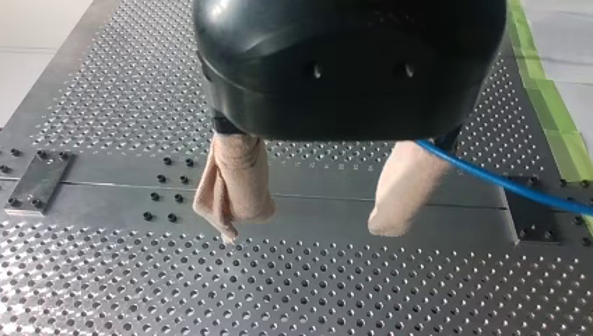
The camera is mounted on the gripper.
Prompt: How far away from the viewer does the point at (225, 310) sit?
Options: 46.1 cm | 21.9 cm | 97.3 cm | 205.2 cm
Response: 46.1 cm

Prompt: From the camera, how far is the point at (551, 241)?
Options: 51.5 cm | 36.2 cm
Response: 51.5 cm

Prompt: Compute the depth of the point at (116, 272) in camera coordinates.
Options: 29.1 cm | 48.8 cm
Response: 48.8 cm

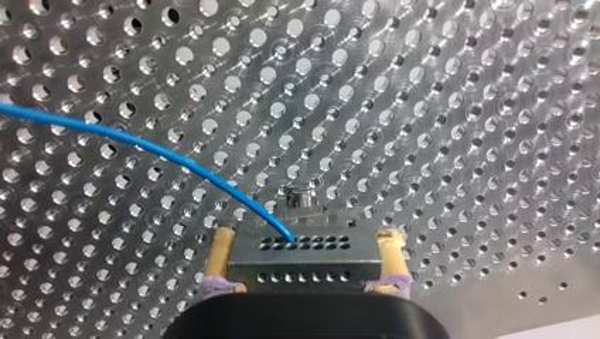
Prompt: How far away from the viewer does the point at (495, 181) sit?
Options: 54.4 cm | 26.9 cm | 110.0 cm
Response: 26.9 cm

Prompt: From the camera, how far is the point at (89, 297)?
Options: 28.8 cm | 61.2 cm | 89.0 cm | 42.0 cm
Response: 28.8 cm

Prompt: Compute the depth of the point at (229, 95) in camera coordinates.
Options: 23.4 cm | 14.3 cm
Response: 23.4 cm

